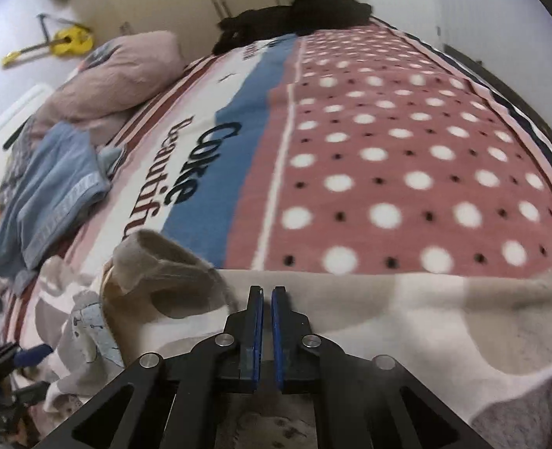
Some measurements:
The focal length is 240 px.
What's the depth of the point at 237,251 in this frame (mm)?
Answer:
The point at 237,251 sits about 162 millimeters away.
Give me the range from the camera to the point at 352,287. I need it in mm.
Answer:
About 97 millimeters.
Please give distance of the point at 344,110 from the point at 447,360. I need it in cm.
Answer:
About 24.1 centimeters apart.
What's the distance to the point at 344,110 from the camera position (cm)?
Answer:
I'd estimate 23.1 centimeters.
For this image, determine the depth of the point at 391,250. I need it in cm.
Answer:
Somewhere near 12.6 centimeters.
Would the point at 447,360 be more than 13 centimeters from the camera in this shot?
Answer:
no
